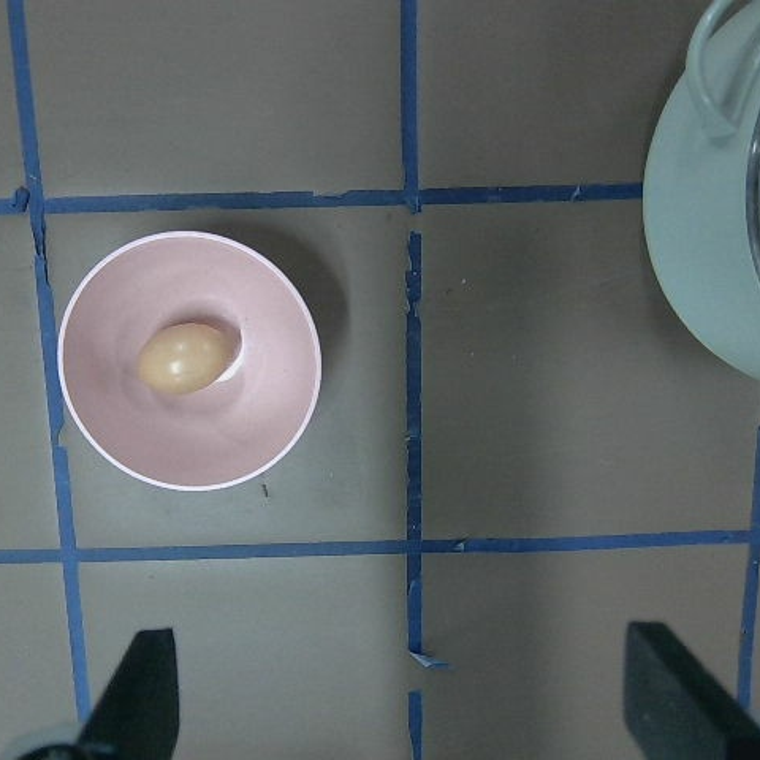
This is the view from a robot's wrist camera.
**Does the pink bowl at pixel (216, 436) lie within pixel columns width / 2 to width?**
no

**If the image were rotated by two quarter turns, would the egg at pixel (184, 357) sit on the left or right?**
right

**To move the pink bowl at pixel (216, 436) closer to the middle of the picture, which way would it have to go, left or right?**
right

